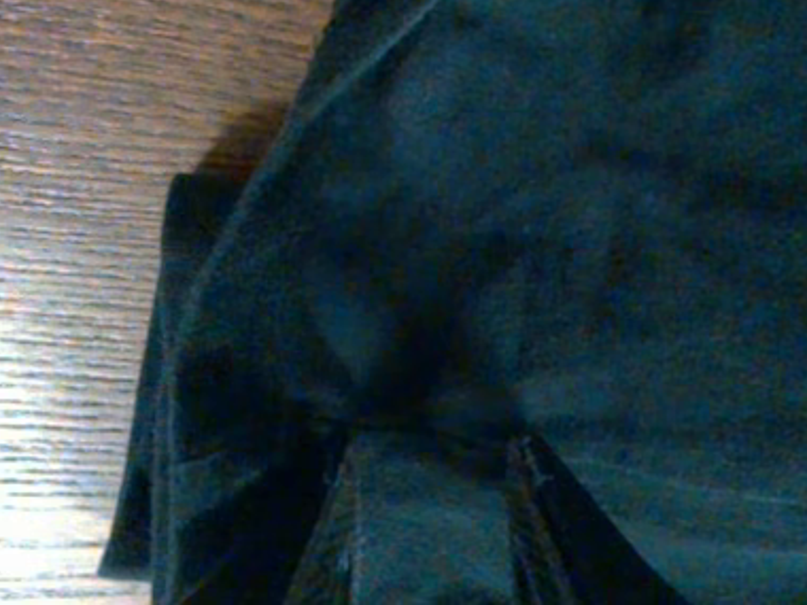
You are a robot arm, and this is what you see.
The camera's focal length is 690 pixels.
**The garment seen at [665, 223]: nearer than 10 centimetres to the end effector's fingertips? (yes/no)**
yes

